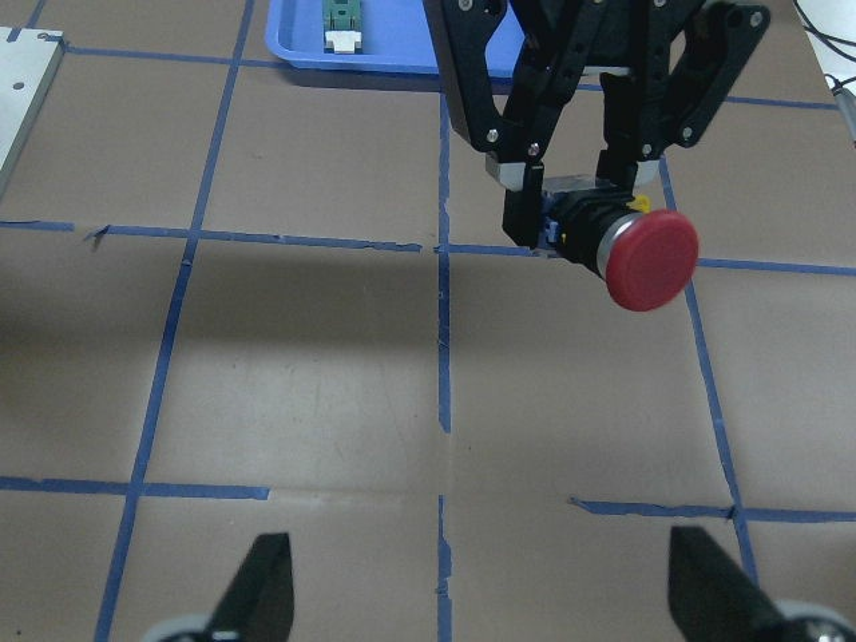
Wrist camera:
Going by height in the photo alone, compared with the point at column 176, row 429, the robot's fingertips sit lower.
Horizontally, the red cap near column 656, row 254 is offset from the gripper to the right.
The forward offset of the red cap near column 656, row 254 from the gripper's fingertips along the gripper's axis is 12.5 cm.
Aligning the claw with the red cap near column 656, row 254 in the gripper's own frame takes 8.7 cm right and 7.6 cm up.
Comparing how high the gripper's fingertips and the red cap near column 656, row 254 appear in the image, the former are lower.
